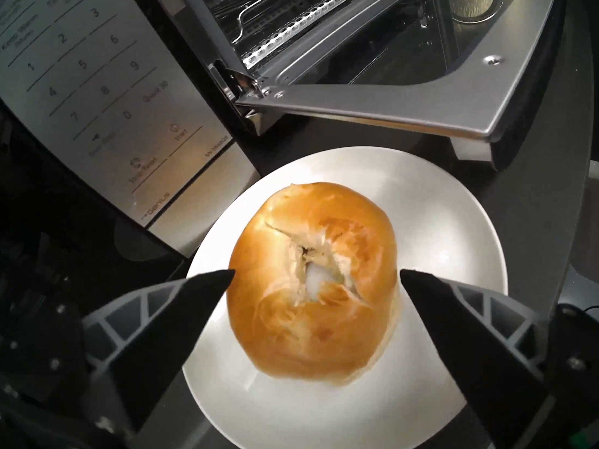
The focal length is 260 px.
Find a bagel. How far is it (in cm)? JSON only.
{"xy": [331, 335], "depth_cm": 10.0}
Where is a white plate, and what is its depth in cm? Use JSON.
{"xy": [295, 423], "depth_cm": 11.0}
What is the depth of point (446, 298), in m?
0.080
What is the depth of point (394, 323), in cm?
12.1
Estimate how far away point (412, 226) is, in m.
0.152
